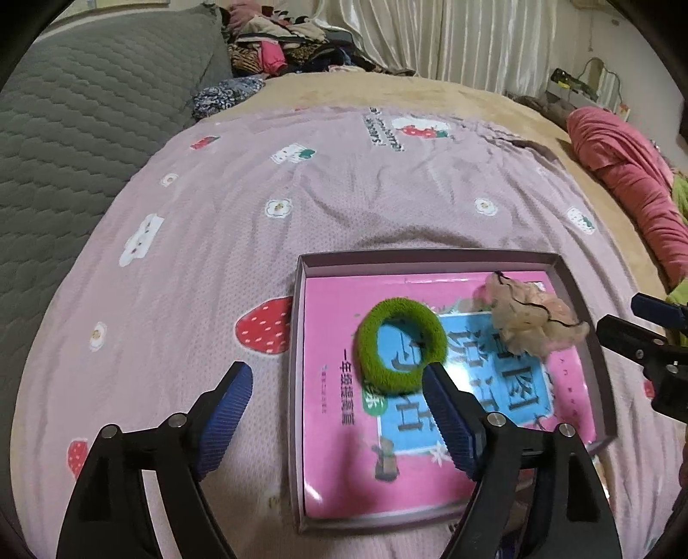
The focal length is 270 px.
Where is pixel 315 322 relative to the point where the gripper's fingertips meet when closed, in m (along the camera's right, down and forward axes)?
(-0.020, -0.011, 0.098)

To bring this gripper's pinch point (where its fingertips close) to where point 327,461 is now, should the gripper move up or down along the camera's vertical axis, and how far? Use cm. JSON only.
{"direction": "down", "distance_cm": 8.7}

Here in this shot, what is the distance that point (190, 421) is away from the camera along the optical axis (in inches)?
2.84

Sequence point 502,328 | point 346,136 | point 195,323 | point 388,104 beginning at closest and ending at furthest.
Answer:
1. point 502,328
2. point 195,323
3. point 346,136
4. point 388,104

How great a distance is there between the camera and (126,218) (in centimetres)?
31.8

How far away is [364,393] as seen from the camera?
197 millimetres

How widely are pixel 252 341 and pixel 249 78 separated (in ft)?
3.820

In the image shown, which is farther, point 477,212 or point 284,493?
point 477,212

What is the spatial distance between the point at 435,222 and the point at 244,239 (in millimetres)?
218

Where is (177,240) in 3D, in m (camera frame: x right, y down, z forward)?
(-0.204, -0.069, 0.285)

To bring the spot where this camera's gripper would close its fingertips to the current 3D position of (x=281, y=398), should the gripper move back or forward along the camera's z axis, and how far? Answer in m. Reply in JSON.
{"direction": "forward", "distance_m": 0.065}

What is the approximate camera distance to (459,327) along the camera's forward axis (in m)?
0.223

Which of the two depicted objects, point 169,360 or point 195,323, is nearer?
point 169,360

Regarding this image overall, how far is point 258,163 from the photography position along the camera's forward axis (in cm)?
37.1

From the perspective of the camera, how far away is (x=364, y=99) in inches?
24.86

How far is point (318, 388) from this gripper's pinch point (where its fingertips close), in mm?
80

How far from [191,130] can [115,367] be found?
614mm

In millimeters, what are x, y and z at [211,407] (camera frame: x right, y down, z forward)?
(-46, 40, 81)

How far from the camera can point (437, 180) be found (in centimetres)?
33.4

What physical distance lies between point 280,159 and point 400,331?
1.055ft

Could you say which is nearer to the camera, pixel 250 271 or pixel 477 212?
pixel 250 271

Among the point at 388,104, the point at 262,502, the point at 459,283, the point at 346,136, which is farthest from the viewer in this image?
the point at 388,104

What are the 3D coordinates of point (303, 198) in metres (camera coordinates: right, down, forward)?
(-0.044, -0.119, 0.312)

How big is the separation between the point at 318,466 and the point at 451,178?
387 millimetres

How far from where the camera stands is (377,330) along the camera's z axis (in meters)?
0.212

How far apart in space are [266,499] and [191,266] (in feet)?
0.792

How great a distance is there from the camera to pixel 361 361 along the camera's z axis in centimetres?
19.7
